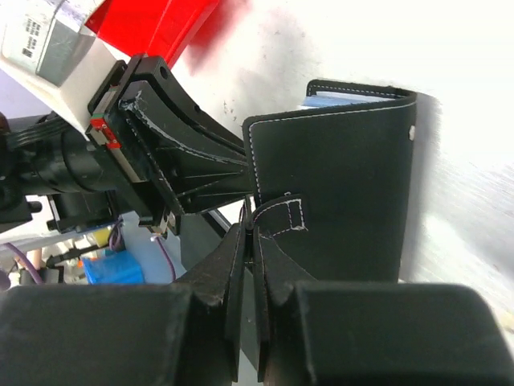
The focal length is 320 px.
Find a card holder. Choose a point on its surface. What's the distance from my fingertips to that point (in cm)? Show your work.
Where the fingertips would meet: pixel (249, 231), depth ≈ 14.9 cm
Card holder: pixel (336, 154), depth ≈ 14.4 cm
Ahead = object depth - fingertip depth = 14.4 - 14.9 = -0.5 cm
Right of the fingertips ≈ 4.0 cm
Down from the fingertips ≈ -3.6 cm
Straight-line distance = √(ahead² + right² + down²) = √((-0.5)² + 4.0² + (-3.6)²) = 5.4 cm
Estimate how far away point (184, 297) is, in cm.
3.6
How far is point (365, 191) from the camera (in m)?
0.151
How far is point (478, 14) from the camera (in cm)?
12.1
